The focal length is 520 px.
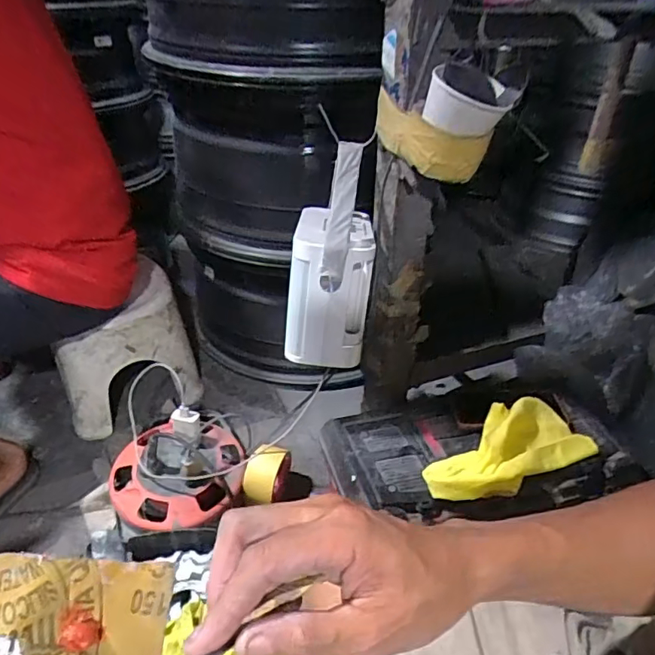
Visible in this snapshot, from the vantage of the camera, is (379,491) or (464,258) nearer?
(379,491)

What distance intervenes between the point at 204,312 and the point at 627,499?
2.910 ft

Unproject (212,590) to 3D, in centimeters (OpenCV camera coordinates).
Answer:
(-5.8, 13.4, 26.4)

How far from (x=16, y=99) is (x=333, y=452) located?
585mm

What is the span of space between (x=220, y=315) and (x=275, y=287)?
0.167 meters

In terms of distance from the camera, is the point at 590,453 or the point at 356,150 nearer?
the point at 356,150

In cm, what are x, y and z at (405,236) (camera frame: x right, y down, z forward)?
(9.7, -11.3, 64.5)

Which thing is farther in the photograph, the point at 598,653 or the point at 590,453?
the point at 590,453

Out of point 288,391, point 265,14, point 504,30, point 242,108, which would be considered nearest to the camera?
point 504,30

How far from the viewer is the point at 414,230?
64.3 centimetres

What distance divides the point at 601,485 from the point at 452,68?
1.848ft

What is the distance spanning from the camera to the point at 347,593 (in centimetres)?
26.7

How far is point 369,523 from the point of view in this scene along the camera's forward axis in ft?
0.881

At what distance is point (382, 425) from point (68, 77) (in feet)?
2.057

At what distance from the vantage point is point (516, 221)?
116.5 cm

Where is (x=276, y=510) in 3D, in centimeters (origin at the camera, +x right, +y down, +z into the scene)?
(-2.8, 9.9, 28.2)

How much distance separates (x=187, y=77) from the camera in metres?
0.715

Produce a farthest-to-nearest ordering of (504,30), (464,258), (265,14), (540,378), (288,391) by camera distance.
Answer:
(464,258), (288,391), (540,378), (265,14), (504,30)

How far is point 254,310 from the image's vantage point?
1.008 meters

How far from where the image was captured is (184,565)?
28.43 inches

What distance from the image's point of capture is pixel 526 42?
0.518 metres

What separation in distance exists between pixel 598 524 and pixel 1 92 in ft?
2.432

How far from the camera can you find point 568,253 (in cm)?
126.9
